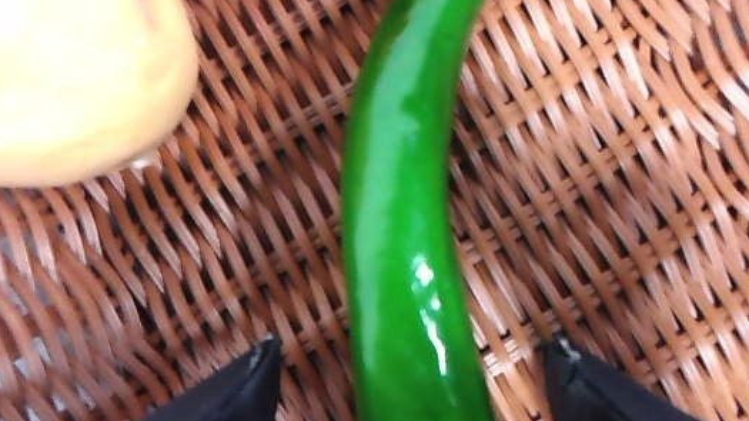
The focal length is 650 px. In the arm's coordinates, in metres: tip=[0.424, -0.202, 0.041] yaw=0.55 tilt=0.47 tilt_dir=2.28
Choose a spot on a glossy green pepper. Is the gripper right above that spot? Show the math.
Glossy green pepper: pixel (410, 267)
Spot straight below the gripper: (414, 357)
Gap right in the image: about 0.000 m
Gap up in the image: about 0.017 m
Image right, in the arm's axes = (cos(yaw), sin(yaw)) = (cos(0.55), sin(0.55)) = (0.853, 0.523)
Image up, in the arm's axes = (-sin(yaw), cos(yaw)) = (-0.523, 0.853)
Move = gap right * image right + gap up * image up = 0.000 * (0.853, 0.523) + 0.017 * (-0.523, 0.853) = (-0.009, 0.015) m
New position = tip + move = (0.424, -0.202) + (-0.009, 0.015) = (0.415, -0.187) m
Length of the move = sqrt((-0.009)^2 + 0.015^2) = 0.017 m
Lined up (within 0.02 m)? 0.017 < 0.02, so yes
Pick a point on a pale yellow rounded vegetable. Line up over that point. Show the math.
Pale yellow rounded vegetable: pixel (56, 33)
Spot straight below the gripper: (414, 357)
Gap right in the image: about -0.055 m
Gap up in the image: about 0.055 m
Image right, in the arm's axes = (cos(yaw), sin(yaw)) = (cos(0.55), sin(0.55)) = (0.853, 0.523)
Image up, in the arm's axes = (-sin(yaw), cos(yaw)) = (-0.523, 0.853)
Move = gap right * image right + gap up * image up = -0.055 * (0.853, 0.523) + 0.055 * (-0.523, 0.853) = (-0.076, 0.018) m
New position = tip + move = (0.424, -0.202) + (-0.076, 0.018) = (0.348, -0.184) m
Length of the move = sqrt((-0.076)^2 + 0.018^2) = 0.078 m
Lined up to begin with (within 0.02 m)? 0.078 >= 0.02, so no
